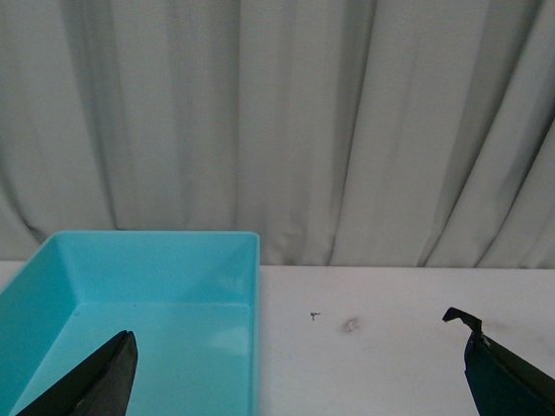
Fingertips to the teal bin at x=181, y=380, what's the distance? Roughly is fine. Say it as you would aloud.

Thirty-four centimetres

